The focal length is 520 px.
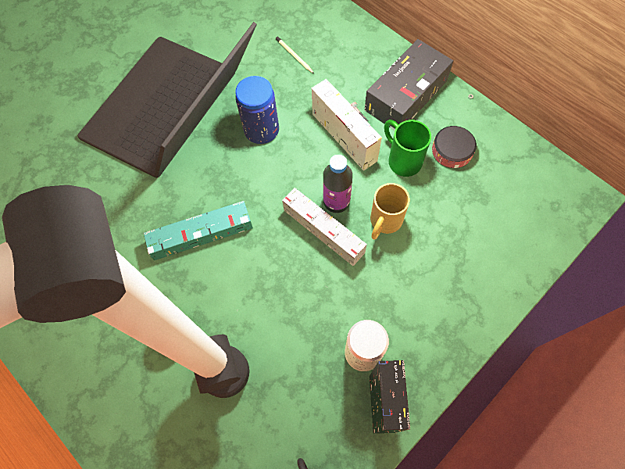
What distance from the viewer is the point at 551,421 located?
1.085m

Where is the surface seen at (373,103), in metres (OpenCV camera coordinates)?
(0.127, -0.274, 1.089)

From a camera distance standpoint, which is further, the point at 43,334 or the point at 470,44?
the point at 470,44

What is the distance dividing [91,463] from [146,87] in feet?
2.520

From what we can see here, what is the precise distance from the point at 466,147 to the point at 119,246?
72.1 centimetres

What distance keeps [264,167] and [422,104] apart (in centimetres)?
36.4

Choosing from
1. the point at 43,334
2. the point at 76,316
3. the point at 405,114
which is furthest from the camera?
the point at 405,114

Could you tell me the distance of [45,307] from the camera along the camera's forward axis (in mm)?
340

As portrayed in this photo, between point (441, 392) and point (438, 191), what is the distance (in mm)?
394

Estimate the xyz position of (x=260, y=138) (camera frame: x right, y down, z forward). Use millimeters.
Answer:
(-108, -199, 1082)

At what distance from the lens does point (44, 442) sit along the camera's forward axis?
2.720 feet

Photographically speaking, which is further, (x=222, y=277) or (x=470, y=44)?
(x=470, y=44)

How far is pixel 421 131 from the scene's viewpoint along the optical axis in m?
1.021

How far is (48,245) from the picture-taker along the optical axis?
12.95 inches

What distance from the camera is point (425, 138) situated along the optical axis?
3.355ft

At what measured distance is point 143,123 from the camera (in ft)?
3.671

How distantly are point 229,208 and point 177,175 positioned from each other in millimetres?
157

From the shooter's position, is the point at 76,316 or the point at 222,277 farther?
the point at 222,277

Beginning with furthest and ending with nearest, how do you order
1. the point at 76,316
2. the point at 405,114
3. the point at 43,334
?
the point at 405,114
the point at 43,334
the point at 76,316

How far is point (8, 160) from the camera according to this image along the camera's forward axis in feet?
3.633

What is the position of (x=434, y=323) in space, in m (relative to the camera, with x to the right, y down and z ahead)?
(0.224, 0.163, 0.952)

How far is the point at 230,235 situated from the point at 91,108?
0.452m

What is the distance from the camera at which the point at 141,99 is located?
45.06 inches
